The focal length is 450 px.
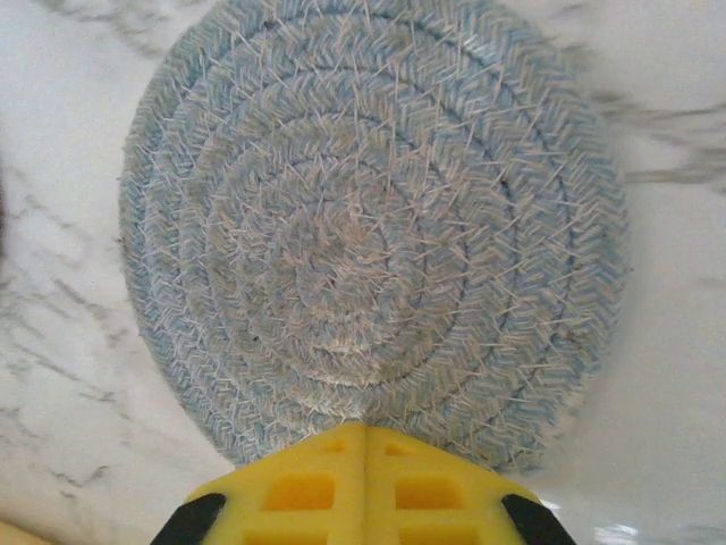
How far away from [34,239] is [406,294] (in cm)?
11.0

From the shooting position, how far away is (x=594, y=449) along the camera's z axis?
0.082 meters

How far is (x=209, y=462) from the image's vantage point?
12.0 cm

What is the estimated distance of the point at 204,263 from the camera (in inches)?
3.83

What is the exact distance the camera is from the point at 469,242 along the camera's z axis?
3.06 inches

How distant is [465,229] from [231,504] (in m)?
0.056

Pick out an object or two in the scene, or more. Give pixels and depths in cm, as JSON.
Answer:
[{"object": "grey-blue woven coaster", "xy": [376, 216], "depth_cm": 8.1}]

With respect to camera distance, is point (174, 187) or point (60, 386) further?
point (60, 386)

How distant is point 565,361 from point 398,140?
0.048 m

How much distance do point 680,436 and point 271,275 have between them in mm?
80

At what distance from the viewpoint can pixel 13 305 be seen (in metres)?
0.136

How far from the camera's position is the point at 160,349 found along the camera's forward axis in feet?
0.362

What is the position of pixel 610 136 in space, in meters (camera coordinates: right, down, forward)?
(0.039, -0.022, 0.069)

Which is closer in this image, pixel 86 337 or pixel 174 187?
pixel 174 187

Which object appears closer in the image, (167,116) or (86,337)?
(167,116)

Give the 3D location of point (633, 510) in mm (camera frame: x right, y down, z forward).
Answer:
(50, 43, 82)

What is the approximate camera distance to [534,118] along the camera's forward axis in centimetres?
7.0

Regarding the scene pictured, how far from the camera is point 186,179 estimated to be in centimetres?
9.4
